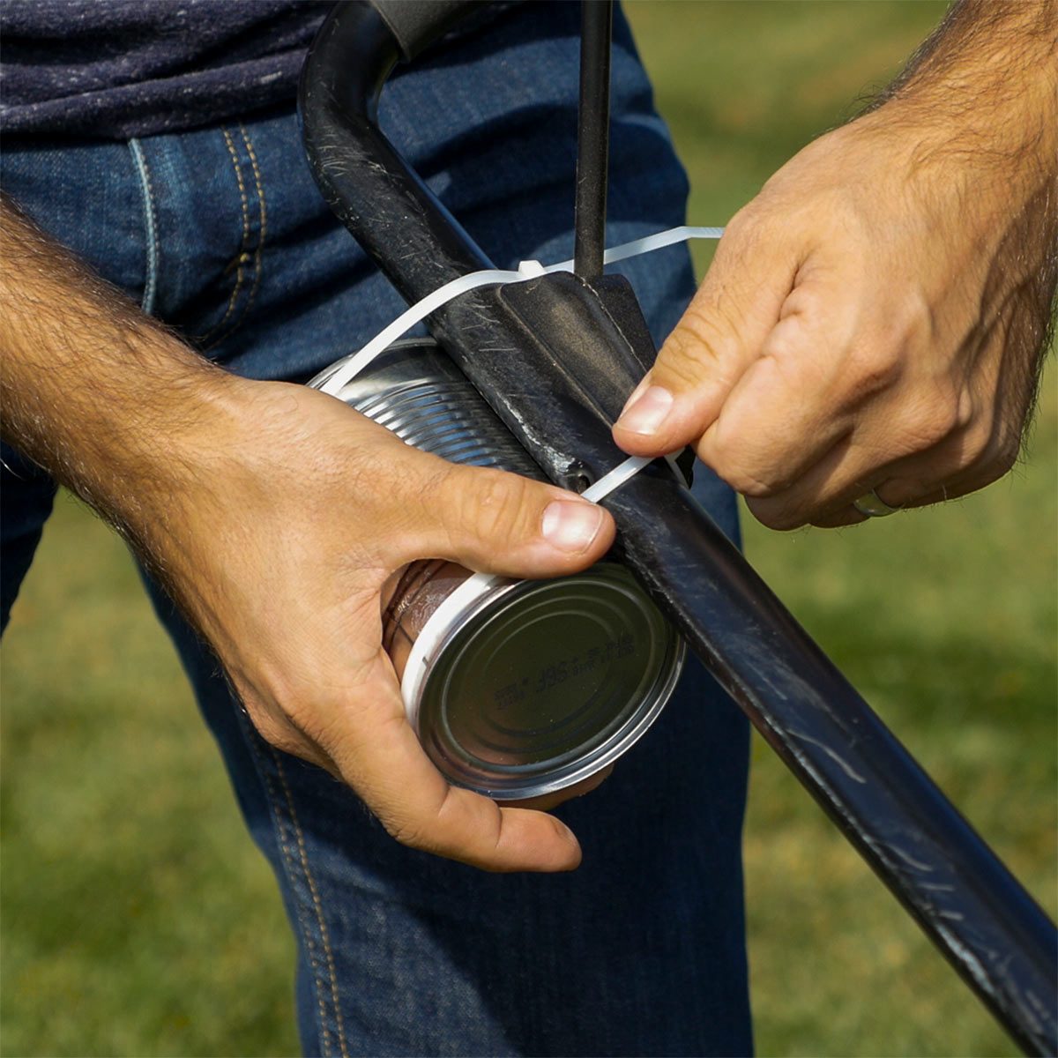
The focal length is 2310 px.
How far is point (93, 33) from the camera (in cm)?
77.2
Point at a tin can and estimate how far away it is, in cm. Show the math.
Position in the image: (507, 634)
Endpoints: (390, 348), (580, 779)
Apparent size = √((580 − 390)² + (779 − 348)²) = 471 px
True size ≈ 13.6 cm
Depth = focal length × true size ÷ apparent size = 2310 × 13.6 ÷ 471 = 66.7 cm
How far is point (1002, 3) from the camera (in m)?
0.716
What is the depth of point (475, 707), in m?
0.663
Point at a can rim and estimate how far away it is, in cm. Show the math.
Position in the image: (460, 620)
Endpoints: (420, 633), (636, 741)
Apparent size = √((636 − 420)² + (741 − 633)²) = 241 px
True size ≈ 6.6 cm
Depth = focal length × true size ÷ apparent size = 2310 × 6.6 ÷ 241 = 63.3 cm
